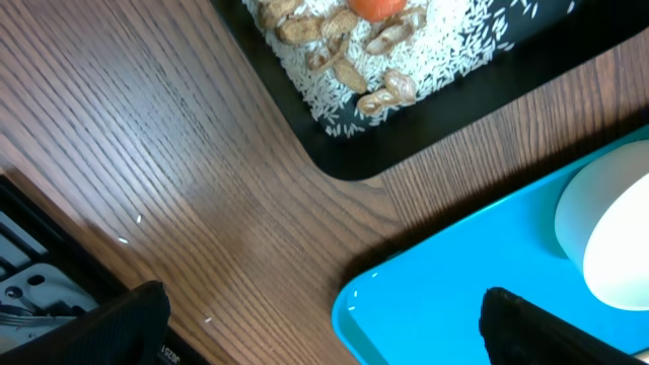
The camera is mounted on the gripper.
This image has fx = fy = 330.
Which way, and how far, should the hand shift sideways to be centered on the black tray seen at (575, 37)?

5.1 in to the right

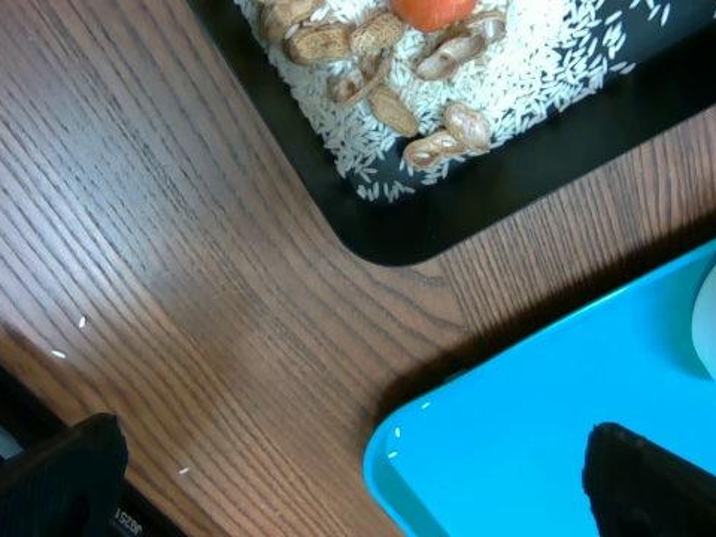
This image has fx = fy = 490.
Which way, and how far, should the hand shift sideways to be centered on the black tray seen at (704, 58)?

4.9 in to the right

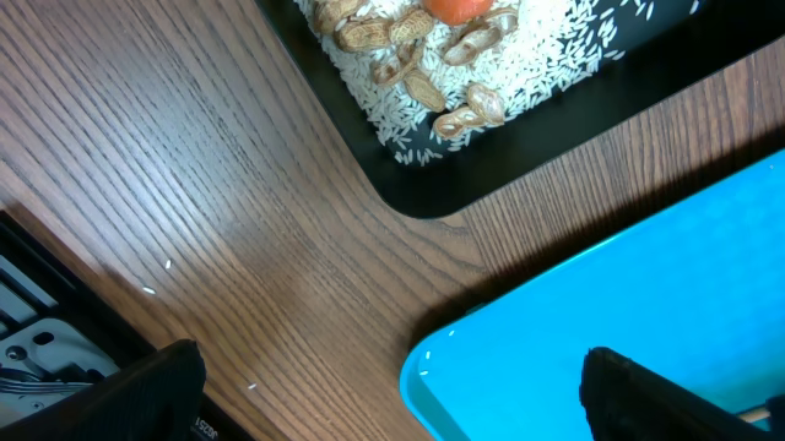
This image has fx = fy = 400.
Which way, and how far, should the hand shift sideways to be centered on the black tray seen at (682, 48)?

4.9 in to the right

